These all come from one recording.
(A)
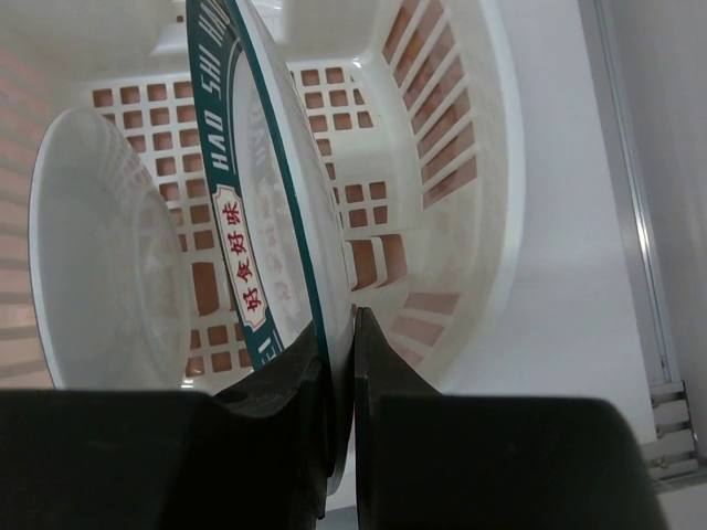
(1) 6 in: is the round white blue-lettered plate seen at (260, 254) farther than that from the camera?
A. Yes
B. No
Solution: A.
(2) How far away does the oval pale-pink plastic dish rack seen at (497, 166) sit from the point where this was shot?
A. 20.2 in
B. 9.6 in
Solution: B.
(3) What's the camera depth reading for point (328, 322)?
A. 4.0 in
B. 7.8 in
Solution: A.
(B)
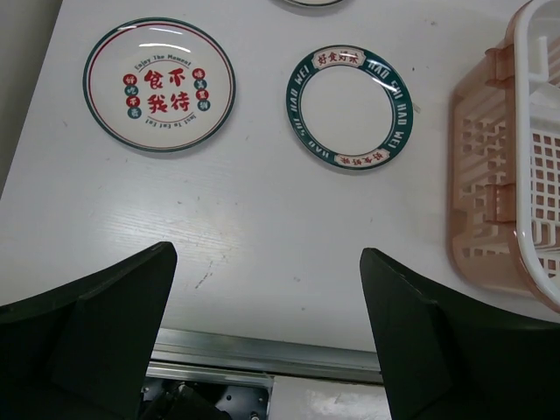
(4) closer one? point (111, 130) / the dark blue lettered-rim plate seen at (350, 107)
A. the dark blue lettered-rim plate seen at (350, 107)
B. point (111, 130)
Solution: B.
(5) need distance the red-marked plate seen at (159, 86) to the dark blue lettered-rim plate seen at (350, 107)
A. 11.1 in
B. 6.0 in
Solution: A.
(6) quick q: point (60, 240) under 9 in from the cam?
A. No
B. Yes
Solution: A.
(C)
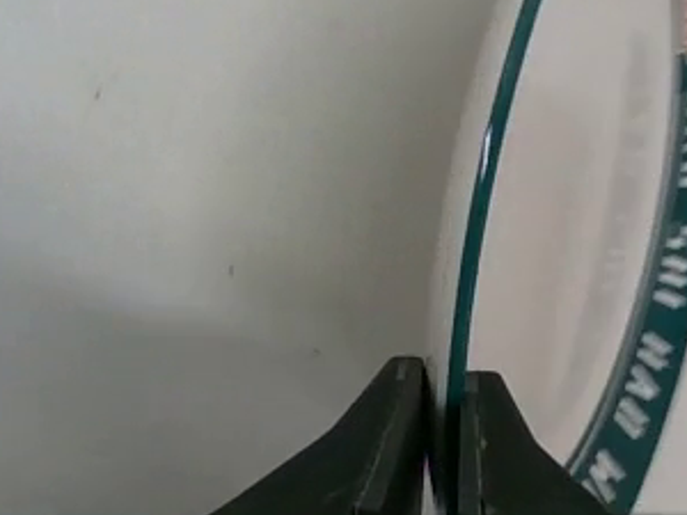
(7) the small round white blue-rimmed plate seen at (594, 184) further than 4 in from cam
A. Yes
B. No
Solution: A.
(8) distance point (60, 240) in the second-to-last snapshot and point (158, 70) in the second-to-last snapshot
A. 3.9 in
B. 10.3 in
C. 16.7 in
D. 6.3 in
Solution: B.
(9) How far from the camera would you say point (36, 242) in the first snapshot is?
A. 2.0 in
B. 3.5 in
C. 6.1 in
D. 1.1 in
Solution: C.
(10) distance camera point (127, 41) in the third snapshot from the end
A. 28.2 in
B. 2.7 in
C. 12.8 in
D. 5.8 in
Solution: C.
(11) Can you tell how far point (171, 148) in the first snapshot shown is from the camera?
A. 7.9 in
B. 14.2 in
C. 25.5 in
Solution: B.
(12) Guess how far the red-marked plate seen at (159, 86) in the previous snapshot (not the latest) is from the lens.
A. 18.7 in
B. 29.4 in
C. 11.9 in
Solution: A.
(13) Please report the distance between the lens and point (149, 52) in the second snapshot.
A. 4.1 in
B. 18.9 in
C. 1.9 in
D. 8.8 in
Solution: B.
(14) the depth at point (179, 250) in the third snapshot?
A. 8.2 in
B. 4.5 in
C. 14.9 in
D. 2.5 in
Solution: A.
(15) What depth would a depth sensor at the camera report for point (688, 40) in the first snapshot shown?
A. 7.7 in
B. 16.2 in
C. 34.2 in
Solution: B.
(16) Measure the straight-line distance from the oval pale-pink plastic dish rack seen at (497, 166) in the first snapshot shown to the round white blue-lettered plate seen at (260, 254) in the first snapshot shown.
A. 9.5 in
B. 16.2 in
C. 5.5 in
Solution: C.
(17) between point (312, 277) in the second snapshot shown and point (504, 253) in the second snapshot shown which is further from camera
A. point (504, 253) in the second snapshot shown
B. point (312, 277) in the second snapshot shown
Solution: B.
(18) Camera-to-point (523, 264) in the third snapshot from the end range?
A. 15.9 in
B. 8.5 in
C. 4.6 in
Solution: A.
